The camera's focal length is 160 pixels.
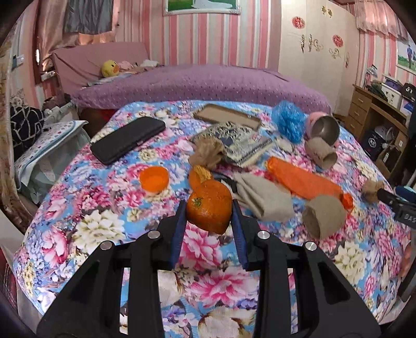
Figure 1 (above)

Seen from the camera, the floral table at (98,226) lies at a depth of fourteen centimetres.
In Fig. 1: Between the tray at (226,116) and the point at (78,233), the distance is thirty-six centimetres.
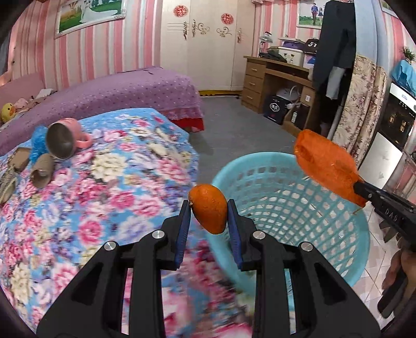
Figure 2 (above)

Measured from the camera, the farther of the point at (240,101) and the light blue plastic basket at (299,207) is the point at (240,101).
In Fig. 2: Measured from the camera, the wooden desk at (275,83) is one hundred seventy-one centimetres away.
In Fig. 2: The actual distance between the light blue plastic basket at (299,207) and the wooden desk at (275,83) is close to one hundred ninety-two centimetres.
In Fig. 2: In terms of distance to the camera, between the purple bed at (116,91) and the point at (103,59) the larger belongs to the point at (103,59).
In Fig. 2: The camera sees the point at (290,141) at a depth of one hundred forty centimetres.
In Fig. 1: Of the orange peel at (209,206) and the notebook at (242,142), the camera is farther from the notebook.
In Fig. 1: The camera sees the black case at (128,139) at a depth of twenty-seven centimetres.
